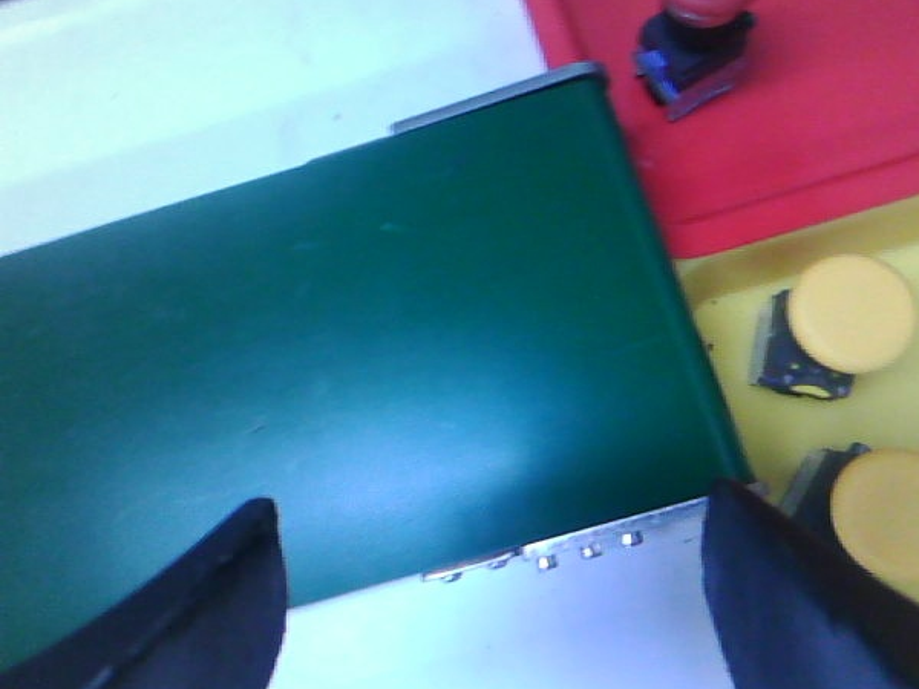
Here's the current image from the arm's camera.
From the camera, how far is the yellow tray @ column 916, row 404?

Somewhere near 30 cm.

Horizontally speaking, is the yellow tray @ column 916, row 404 right of the tool tip?

yes

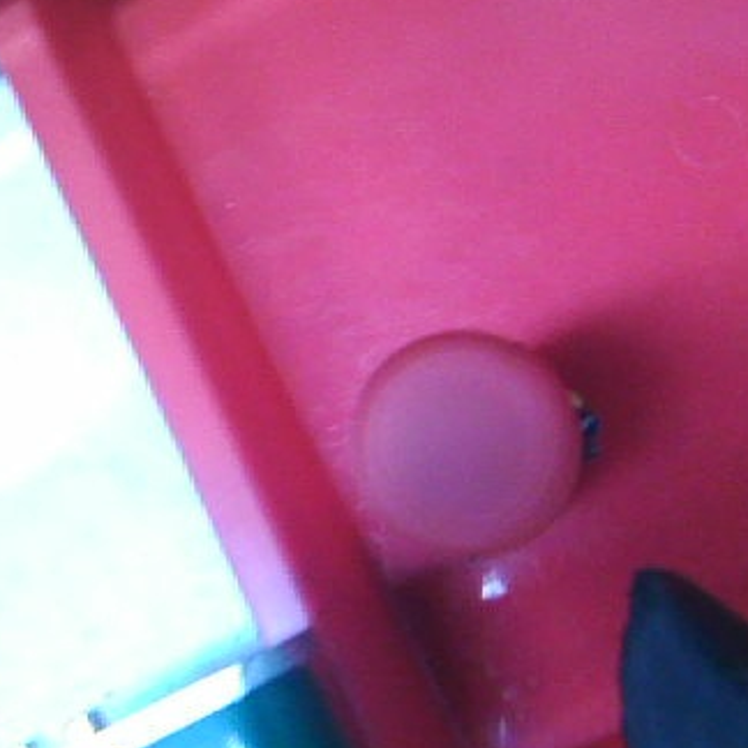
From the camera, how far is the red tray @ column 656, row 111?

Somewhere near 26 cm.

Horizontally speaking, is the red tray right of the tool tip?

yes

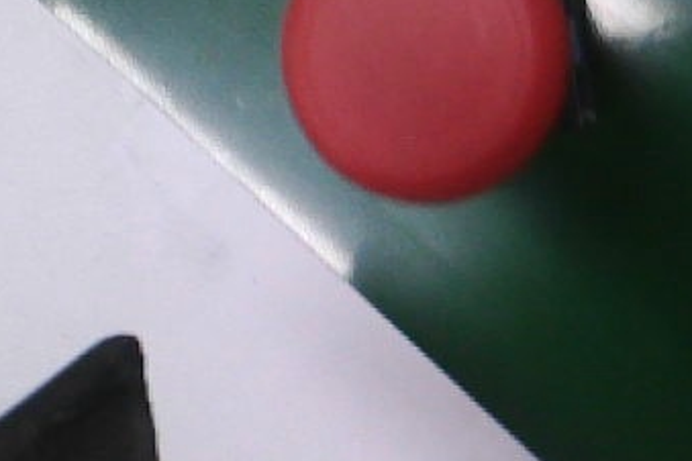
From the camera, how far is the red button?

Somewhere near 10 cm.

